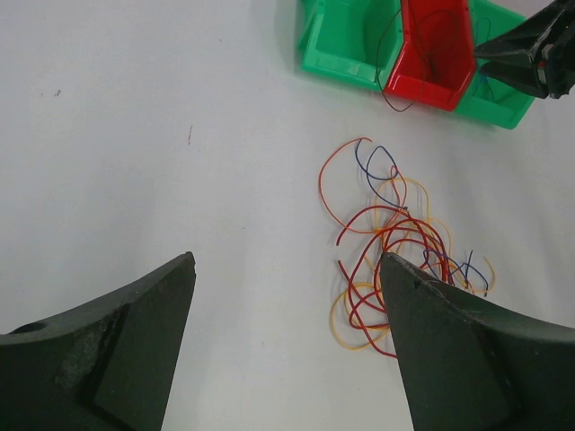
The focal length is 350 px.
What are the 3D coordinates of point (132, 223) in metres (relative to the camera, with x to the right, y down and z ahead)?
(-0.161, 0.005, 0.356)

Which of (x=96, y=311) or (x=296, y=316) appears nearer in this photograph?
(x=96, y=311)

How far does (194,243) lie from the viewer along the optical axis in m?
0.371

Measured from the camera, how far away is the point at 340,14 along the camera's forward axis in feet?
1.750

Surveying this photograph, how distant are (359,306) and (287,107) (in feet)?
0.877

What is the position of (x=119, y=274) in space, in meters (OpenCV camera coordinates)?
(-0.166, 0.054, 0.339)

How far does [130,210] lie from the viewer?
35.8 centimetres

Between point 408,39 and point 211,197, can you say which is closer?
point 211,197

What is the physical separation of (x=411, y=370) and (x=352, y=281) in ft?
1.012

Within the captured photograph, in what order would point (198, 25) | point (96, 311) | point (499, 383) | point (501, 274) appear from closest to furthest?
point (499, 383) < point (96, 311) < point (198, 25) < point (501, 274)

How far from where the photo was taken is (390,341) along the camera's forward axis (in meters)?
0.413

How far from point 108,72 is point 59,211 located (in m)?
0.168

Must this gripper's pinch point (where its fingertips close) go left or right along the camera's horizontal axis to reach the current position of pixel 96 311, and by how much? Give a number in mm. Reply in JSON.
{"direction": "left", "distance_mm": 46}

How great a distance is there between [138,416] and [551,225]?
2.164ft

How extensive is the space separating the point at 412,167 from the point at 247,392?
1.190 feet

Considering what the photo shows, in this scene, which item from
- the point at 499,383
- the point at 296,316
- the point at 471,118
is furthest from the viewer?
the point at 471,118

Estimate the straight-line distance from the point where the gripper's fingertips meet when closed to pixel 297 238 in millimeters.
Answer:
262

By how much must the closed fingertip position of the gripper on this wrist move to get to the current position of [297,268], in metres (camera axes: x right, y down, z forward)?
(0.010, 0.039, 0.251)

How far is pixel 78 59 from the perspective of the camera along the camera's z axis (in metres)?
0.384

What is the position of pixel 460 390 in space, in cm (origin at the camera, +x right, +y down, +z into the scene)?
(3.9, 4.0, 8.1)

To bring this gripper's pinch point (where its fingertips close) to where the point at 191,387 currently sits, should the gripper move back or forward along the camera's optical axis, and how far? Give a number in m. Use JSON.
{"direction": "forward", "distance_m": 0.183}

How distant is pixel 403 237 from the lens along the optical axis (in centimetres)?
46.0

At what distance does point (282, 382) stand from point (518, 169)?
0.508 meters

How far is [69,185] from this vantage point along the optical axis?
0.345 m

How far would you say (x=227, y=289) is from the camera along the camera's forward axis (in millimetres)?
368

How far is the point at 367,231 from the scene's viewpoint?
0.444 meters

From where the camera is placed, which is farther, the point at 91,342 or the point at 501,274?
the point at 501,274
